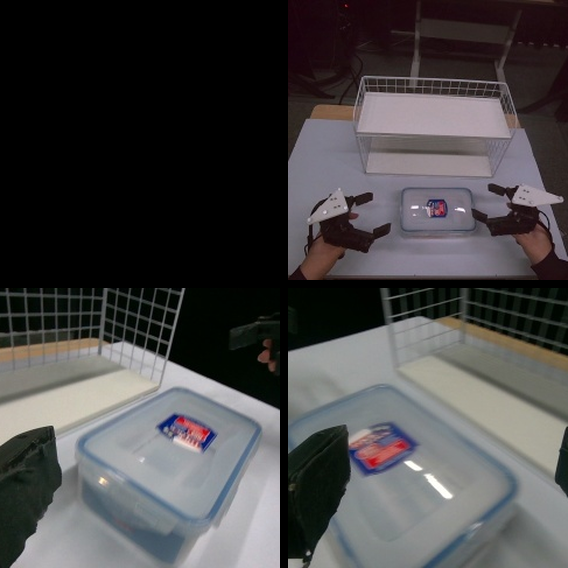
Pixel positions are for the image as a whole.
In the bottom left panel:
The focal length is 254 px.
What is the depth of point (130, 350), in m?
0.642
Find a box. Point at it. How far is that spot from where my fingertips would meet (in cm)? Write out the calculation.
Where the fingertips would meet: pixel (180, 444), depth ≈ 11.4 cm
Box: pixel (168, 457), depth ≈ 21.1 cm
Forward = object depth - fingertip depth = 21.1 - 11.4 = 9.7 cm
Right of the fingertips ≈ -0.1 cm
Down from the fingertips ≈ 1.7 cm
Straight-line distance = √(forward² + right² + down²) = √(9.7² + (-0.1)² + 1.7²) = 9.8 cm
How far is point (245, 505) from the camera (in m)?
0.280
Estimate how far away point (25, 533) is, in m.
0.069
